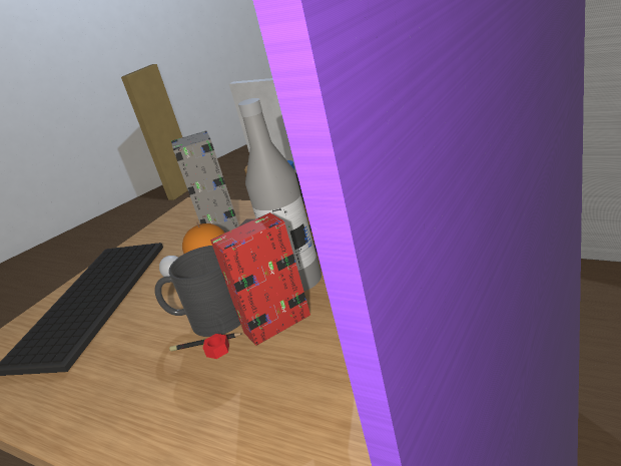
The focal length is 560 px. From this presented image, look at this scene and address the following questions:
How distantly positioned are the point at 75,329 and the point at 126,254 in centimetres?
23.4

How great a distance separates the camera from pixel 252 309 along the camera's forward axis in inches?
30.16

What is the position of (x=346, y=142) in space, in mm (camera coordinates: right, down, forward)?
(14, -36, 226)

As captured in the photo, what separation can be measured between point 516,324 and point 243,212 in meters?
0.767

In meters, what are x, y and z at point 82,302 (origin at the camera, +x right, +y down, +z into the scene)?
(-0.399, 0.121, 0.986)

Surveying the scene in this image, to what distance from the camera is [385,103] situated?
0.253m

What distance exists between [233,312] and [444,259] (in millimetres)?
538

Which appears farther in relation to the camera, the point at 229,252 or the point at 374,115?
the point at 229,252

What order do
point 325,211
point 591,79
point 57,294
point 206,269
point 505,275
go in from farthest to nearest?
point 591,79 > point 57,294 > point 206,269 > point 505,275 > point 325,211

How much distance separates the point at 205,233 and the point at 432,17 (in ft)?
2.445

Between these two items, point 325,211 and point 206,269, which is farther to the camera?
point 206,269

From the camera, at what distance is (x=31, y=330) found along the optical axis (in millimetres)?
936

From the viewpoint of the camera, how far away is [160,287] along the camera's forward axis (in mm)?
838

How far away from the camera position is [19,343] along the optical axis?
0.908m

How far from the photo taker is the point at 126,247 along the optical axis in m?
1.143

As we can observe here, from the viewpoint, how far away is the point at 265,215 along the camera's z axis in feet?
2.540

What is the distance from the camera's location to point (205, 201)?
1093 mm
